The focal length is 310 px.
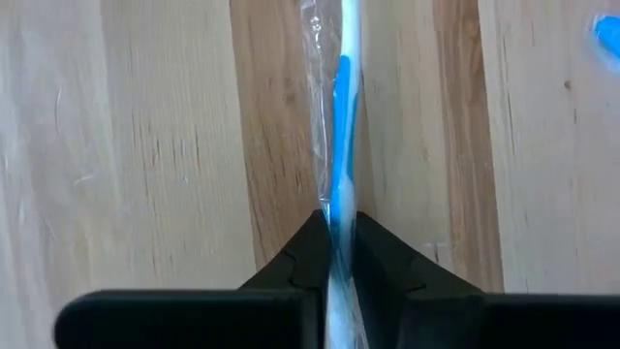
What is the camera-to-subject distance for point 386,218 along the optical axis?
9.2 centimetres

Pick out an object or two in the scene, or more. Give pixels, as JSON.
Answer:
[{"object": "clear wrapper", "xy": [339, 116]}]

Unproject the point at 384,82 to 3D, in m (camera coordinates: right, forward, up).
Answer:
(0.021, 0.089, 0.027)

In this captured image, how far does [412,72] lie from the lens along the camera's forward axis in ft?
0.293

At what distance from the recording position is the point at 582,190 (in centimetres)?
9.3

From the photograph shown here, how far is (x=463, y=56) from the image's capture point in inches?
3.52

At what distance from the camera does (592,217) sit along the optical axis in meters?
0.094

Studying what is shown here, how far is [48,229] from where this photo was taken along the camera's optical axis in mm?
89

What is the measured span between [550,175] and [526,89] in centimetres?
2.7

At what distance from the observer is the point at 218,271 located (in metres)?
0.091

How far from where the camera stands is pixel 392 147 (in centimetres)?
9.1

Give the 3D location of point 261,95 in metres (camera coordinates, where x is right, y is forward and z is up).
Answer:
(-0.014, 0.089, 0.023)

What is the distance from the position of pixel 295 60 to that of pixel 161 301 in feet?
0.239

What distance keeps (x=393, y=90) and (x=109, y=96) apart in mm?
80

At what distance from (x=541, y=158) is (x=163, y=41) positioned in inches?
4.50
